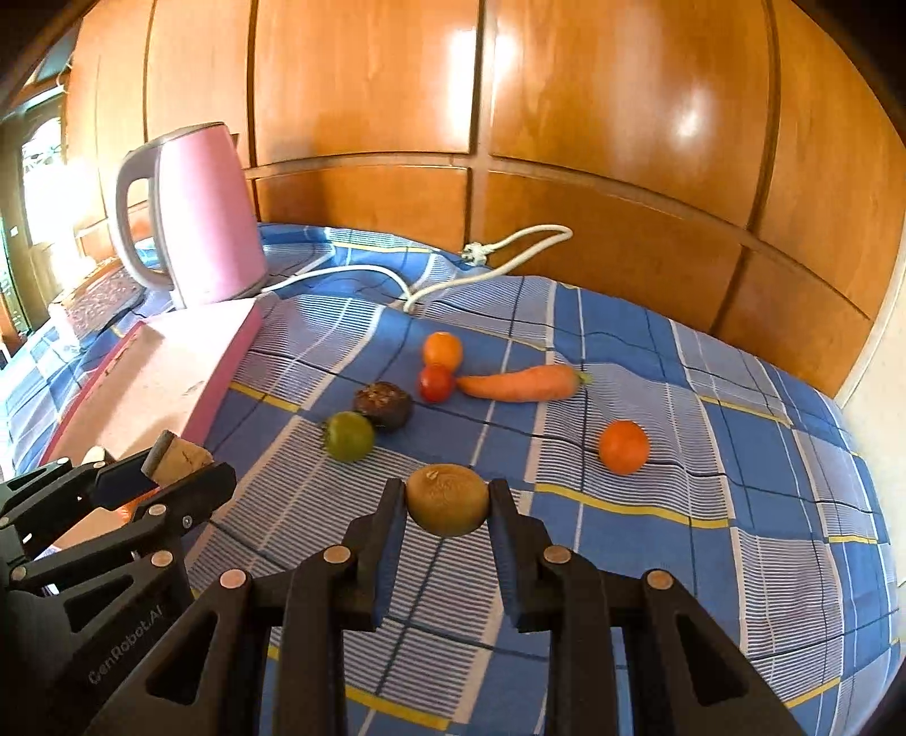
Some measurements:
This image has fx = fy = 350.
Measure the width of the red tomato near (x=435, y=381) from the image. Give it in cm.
2.7 centimetres
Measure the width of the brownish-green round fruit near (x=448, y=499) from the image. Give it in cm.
2.7 centimetres
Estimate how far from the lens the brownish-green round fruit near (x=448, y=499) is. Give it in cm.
10.6 centimetres
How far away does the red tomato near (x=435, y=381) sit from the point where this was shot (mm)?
261 millimetres
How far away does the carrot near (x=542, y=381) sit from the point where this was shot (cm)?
26.4 centimetres
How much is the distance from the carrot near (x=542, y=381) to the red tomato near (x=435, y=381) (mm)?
83 millimetres
